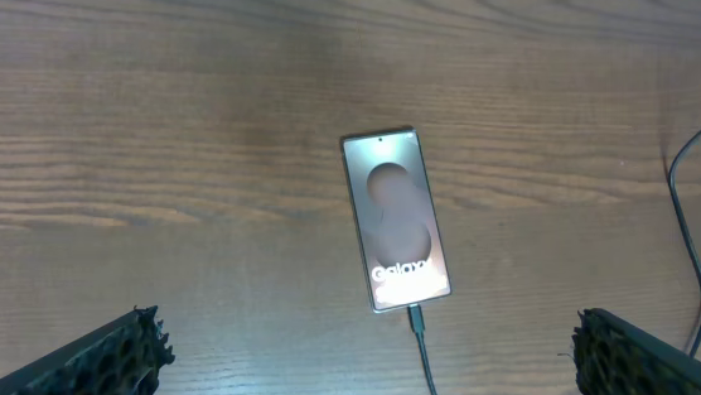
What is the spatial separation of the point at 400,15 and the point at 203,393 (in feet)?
1.331

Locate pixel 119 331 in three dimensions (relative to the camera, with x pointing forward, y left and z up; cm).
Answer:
(8.5, 4.7, -2.7)

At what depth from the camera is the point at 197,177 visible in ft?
1.213

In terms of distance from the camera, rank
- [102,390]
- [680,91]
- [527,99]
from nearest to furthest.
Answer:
[102,390] < [527,99] < [680,91]

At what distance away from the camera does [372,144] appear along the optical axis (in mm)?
391

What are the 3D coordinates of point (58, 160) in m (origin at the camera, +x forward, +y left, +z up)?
(0.353, 0.250, 0.032)

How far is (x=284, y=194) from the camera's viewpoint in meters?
0.380

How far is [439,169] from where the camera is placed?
0.409m

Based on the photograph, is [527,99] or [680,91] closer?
[527,99]

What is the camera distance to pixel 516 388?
386 millimetres

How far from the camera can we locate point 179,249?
357 mm

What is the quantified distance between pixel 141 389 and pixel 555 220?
41.9 cm

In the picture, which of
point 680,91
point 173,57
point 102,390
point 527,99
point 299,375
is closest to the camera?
point 102,390

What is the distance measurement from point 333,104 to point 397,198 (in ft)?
0.368

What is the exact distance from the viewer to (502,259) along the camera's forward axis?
404mm

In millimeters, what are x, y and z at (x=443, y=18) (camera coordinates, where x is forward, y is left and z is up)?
(439, -101, 195)

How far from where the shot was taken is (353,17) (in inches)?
16.59

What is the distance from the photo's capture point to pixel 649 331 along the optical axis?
0.418m

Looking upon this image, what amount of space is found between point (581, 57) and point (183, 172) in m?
0.449

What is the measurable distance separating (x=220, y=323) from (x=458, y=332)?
216 mm

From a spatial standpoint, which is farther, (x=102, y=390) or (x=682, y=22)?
(x=682, y=22)

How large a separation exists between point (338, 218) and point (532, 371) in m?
0.238

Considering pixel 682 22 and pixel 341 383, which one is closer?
pixel 341 383
